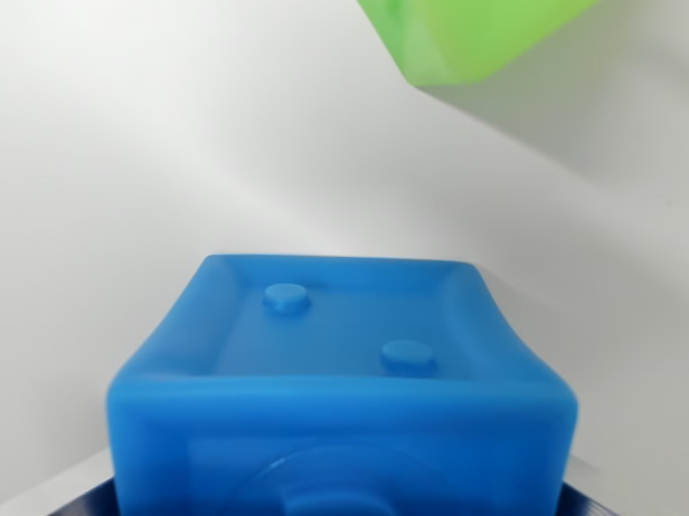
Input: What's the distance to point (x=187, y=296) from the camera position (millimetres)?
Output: 94 millimeters
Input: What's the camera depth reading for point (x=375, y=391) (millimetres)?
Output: 69 millimeters
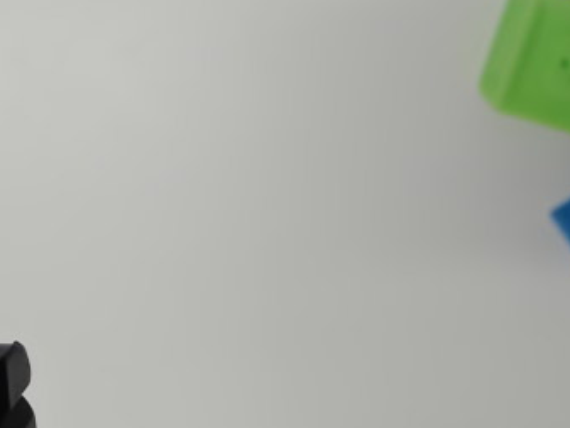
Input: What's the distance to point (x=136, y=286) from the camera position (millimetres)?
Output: 461 millimeters
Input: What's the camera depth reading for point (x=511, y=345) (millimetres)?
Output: 457 millimeters
